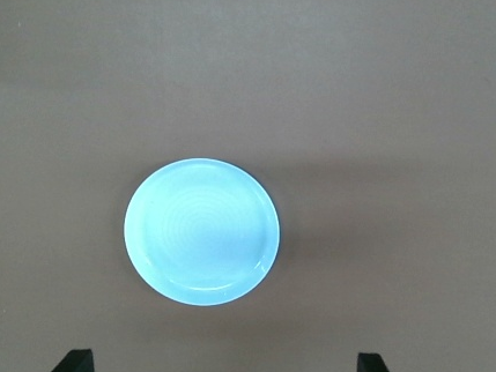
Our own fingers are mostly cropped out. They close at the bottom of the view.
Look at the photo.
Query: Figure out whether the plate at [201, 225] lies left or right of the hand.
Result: left
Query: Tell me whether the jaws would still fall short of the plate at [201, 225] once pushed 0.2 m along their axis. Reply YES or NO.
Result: YES
